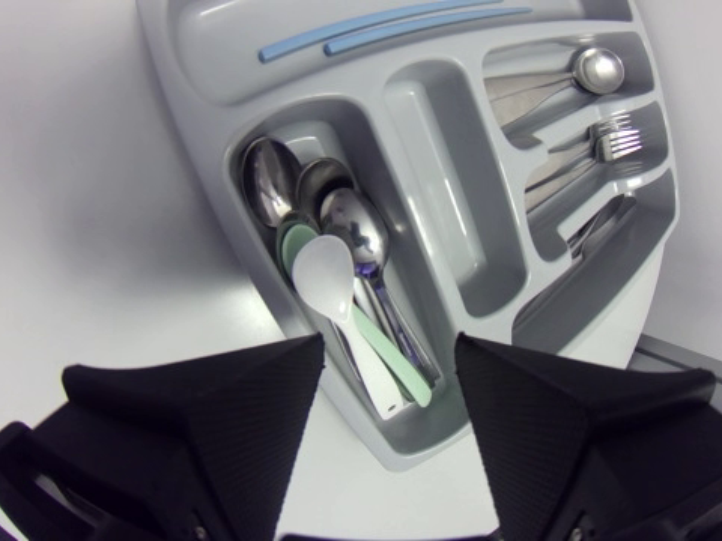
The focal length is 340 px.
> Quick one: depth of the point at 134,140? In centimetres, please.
12.3 centimetres.
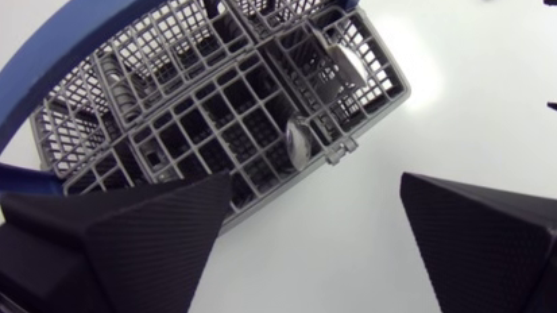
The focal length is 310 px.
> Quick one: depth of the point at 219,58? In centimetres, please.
18.8 centimetres.
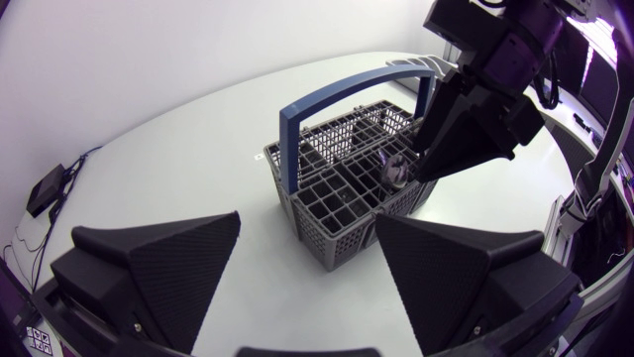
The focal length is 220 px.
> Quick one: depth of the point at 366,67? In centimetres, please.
73.7 centimetres.
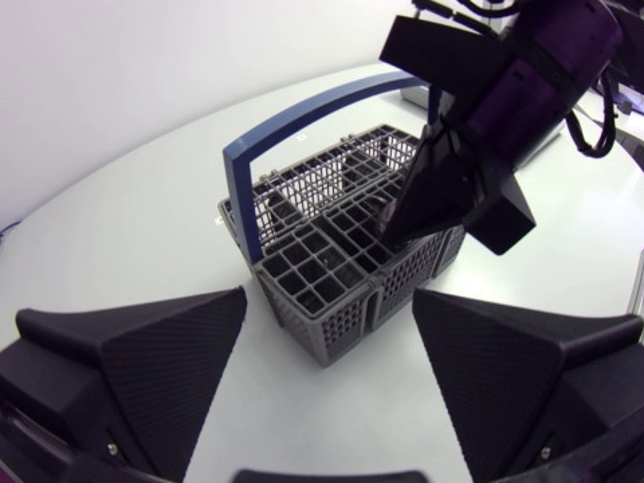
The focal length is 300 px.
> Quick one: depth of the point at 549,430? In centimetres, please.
3.8 centimetres.
